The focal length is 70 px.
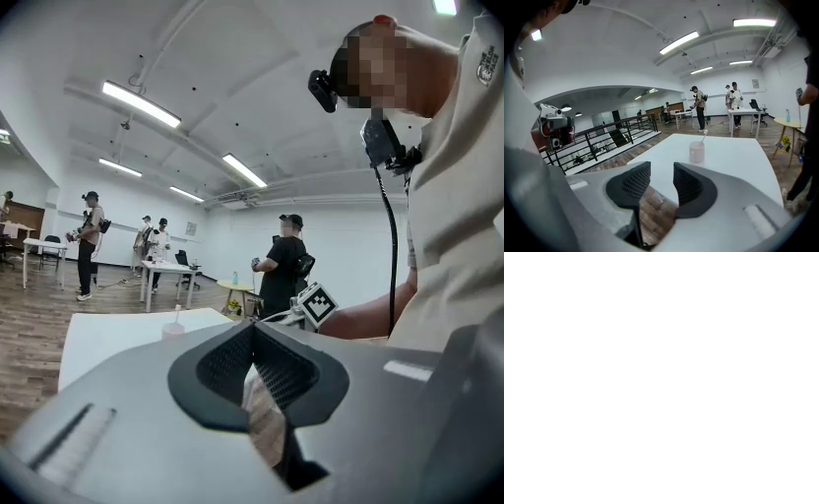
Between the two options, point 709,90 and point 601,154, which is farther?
point 709,90

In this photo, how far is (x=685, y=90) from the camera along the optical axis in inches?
208.77

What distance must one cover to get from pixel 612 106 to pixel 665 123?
4.198m

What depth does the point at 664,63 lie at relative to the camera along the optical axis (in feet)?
10.419

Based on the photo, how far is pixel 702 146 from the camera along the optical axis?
0.356 meters

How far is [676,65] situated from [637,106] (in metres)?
3.667

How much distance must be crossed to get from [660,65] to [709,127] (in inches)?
148.50

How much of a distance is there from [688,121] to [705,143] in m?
4.445

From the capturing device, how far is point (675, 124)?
451.3cm

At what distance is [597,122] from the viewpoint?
4.922 m

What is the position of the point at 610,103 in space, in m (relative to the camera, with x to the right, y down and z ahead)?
(-3.875, -1.619, 4.818)

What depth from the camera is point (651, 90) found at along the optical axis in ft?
16.591

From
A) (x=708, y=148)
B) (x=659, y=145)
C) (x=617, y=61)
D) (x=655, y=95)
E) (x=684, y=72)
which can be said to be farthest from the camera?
(x=655, y=95)

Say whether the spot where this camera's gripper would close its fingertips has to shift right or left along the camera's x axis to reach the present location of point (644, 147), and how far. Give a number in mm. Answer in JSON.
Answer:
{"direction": "left", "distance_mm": 563}

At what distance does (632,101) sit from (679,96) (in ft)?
11.538

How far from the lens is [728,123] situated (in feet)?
9.066

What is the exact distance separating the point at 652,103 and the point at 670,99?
1.572 metres

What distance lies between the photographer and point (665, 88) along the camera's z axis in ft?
12.265

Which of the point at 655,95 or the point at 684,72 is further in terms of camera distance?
the point at 655,95

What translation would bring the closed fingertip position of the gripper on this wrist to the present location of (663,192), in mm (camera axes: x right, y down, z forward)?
(11, 212, 126)

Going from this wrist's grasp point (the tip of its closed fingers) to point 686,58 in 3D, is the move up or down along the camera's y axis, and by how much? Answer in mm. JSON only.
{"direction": "up", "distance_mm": 3338}

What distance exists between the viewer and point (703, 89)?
14.792ft

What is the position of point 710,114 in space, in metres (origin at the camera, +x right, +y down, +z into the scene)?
(3.470, -0.729, 4.727)

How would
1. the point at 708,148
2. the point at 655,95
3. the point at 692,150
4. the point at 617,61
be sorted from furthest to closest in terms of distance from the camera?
1. the point at 655,95
2. the point at 617,61
3. the point at 708,148
4. the point at 692,150

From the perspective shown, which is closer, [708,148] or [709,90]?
[708,148]

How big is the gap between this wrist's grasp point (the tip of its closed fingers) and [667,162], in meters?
0.356

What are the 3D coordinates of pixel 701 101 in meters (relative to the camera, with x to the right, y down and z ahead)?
(1.452, -0.868, 2.492)
